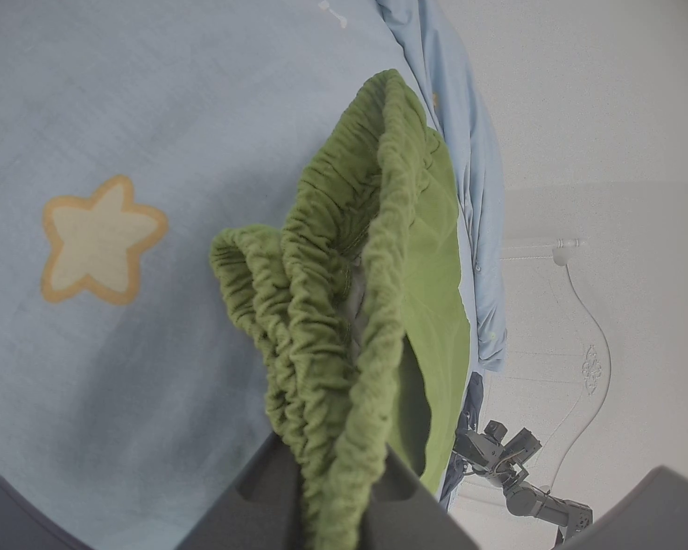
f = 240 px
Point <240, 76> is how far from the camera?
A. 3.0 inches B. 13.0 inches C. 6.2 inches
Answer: A
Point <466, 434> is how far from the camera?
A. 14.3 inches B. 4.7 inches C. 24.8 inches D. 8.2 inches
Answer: A
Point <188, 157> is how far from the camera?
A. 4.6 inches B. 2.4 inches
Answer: B
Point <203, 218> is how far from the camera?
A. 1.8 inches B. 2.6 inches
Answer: B
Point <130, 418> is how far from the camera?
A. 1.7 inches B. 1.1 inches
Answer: A
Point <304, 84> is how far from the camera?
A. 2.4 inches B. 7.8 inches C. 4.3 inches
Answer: C
